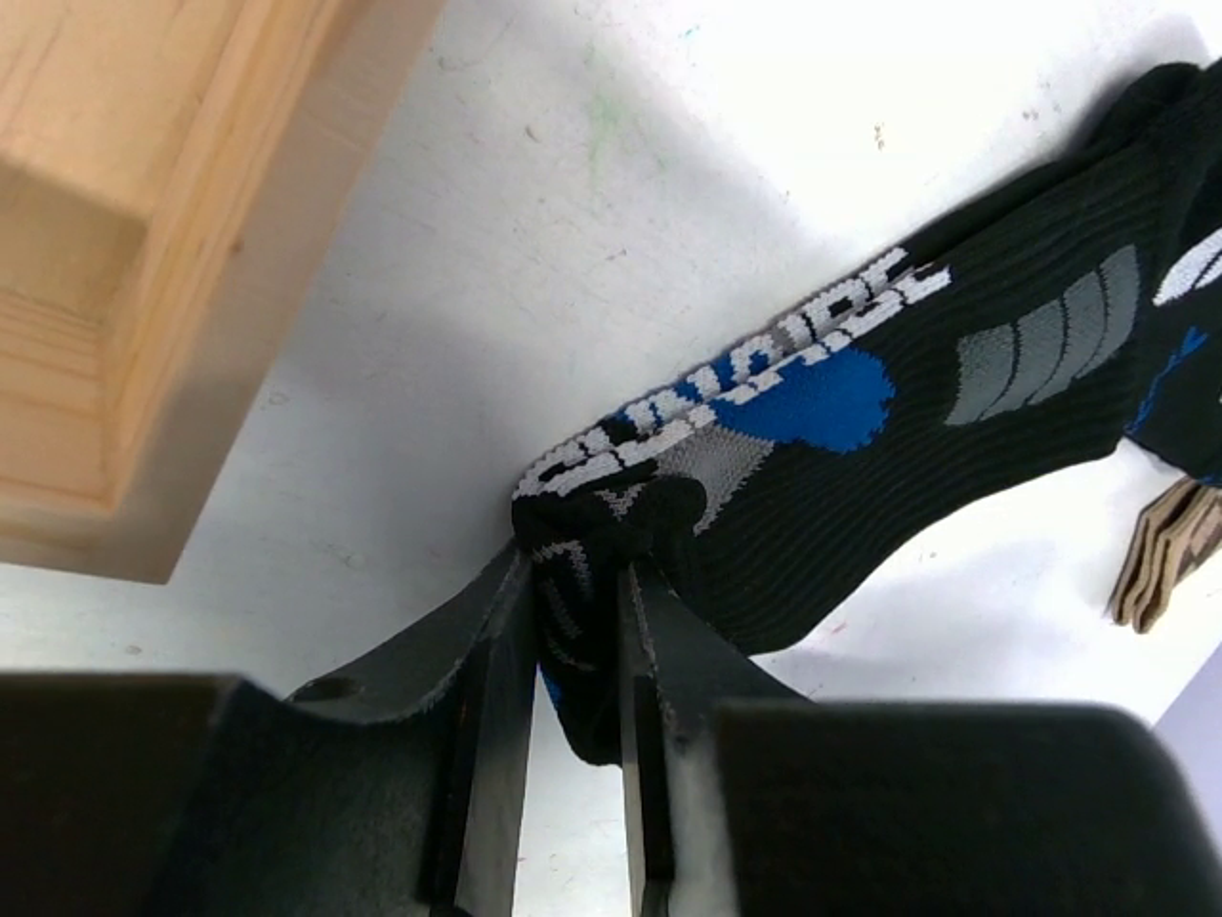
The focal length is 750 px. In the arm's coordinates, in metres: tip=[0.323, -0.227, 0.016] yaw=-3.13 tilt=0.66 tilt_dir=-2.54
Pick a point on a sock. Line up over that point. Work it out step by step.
Sock: at (986, 373)
Where the gripper would land: (578, 552)
Error right in the picture: about 0.104 m
Error up in the picture: about 0.020 m
Picture right, in the arm's axes = (cos(yaw), sin(yaw)) = (cos(-3.13), sin(-3.13)) = (-1.000, -0.012)
Picture up, in the arm's axes = (-sin(yaw), cos(yaw)) = (0.012, -1.000)
Move = error right * picture right + error up * picture up = 0.104 * (-1.000, -0.012) + 0.020 * (0.012, -1.000) = (-0.104, -0.021) m
New position = tip + move = (0.323, -0.227) + (-0.104, -0.021) = (0.219, -0.248) m
Length of the move = sqrt((-0.104)^2 + (-0.021)^2) = 0.106 m
Lined up before the move (within 0.02 m)? 0.106 >= 0.02, so no
